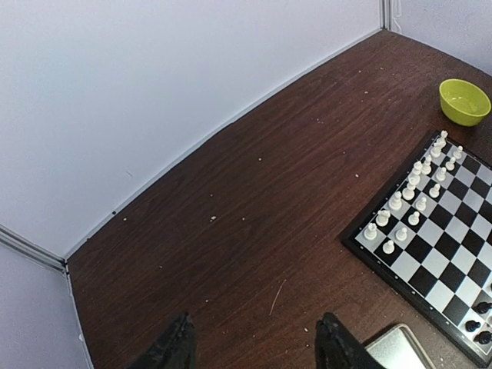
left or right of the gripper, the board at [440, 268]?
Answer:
right
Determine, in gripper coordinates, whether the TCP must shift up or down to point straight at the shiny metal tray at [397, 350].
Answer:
down
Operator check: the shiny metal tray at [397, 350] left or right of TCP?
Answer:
right
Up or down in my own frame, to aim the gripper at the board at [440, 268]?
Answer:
down
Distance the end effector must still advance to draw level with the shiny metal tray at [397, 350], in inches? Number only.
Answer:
3.3
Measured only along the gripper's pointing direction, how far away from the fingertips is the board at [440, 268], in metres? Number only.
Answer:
0.145
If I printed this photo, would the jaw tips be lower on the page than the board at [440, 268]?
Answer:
yes
